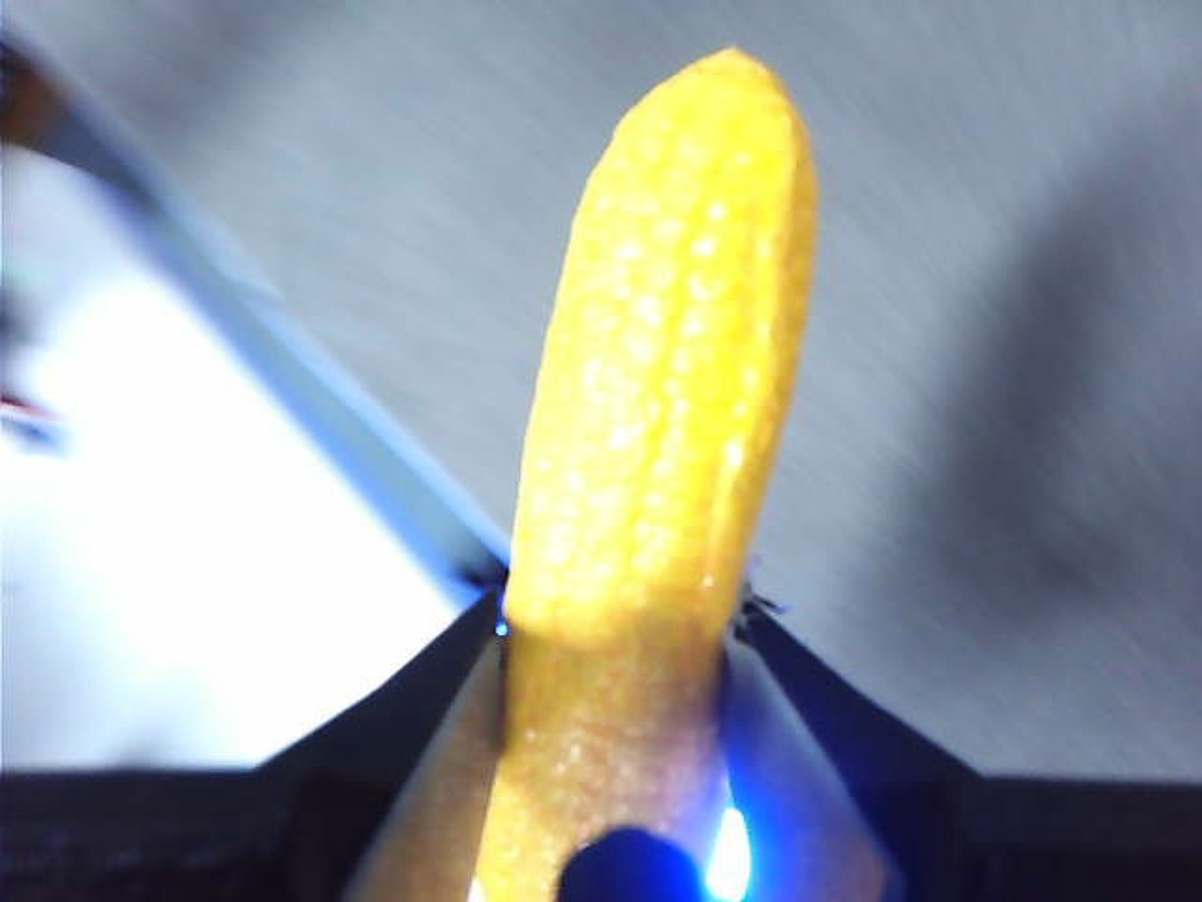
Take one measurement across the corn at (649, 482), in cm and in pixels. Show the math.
Real size: about 3.6 cm
Edges: (523, 456), (760, 506)
Size in pixels = sqrt((760 - 523)^2 + (506 - 456)^2) = 242 px
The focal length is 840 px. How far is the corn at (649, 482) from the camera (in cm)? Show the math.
Distance = focal length * real size / size in pixels = 840 * 3.6 / 242 = 12.5 cm
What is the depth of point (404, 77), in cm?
30.1
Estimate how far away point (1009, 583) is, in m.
0.238
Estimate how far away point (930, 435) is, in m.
0.245
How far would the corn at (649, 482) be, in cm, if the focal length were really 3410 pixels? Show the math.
Distance = focal length * real size / size in pixels = 3410 * 3.6 / 242 = 50.7 cm
